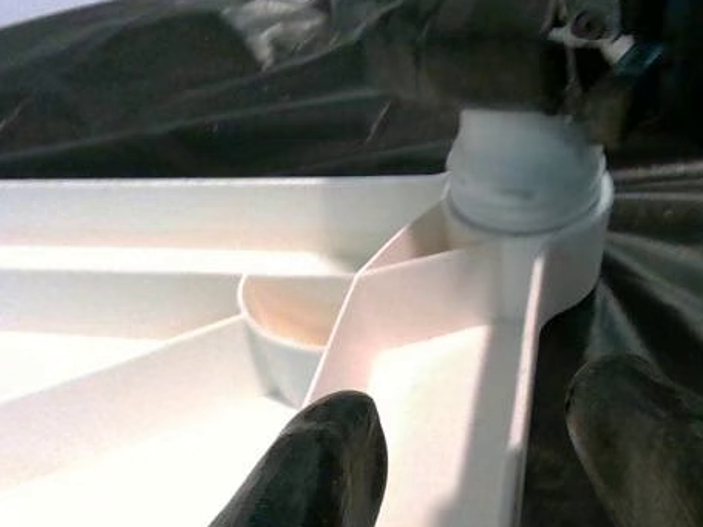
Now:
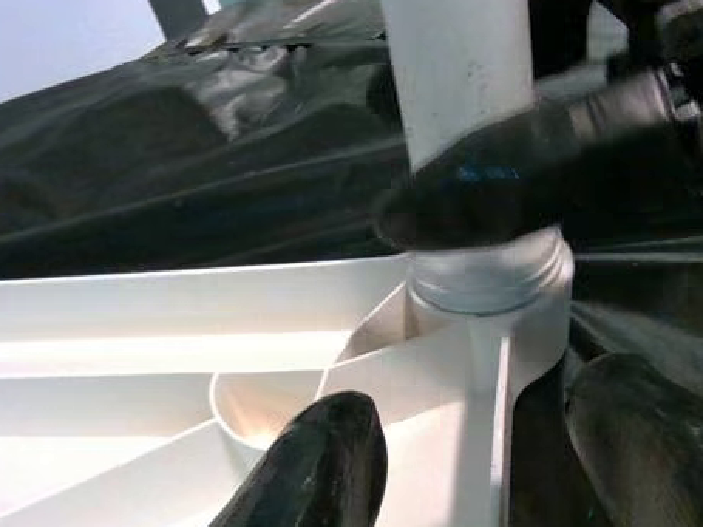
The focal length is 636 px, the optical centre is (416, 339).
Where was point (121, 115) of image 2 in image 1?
[156, 36]
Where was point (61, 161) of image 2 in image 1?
[95, 76]
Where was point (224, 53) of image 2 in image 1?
out of view
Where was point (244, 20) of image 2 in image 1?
out of view
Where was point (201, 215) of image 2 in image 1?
[235, 134]
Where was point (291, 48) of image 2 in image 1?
out of view
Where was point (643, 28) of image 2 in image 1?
out of view
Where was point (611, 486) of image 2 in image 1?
on the gripper
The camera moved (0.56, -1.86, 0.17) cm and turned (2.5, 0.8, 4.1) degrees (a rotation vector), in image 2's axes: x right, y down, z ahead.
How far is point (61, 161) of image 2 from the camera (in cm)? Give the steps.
Match in image 1: (95, 76)
Lens distortion: small
With the camera's turn undone = (95, 76) rotated by (-2.5, -0.8, -4.1) degrees = (72, 130)
Disparity in y = 130 - 161 = -31 px
Pixels from centre = 130 - 339 = -209 px
Depth = (focal length * move down - pixels from centre * move ahead) / disparity = (636 * (-1.86) - (-209) * 0.17) / (-31) = (-1182.96 - (-35.53)) / (-31) = -1147.43 / (-31) = 37.0 cm
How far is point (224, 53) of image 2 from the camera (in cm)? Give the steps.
Match in image 1: out of view, so can't triangulate
Depth ≈ 47.9 cm
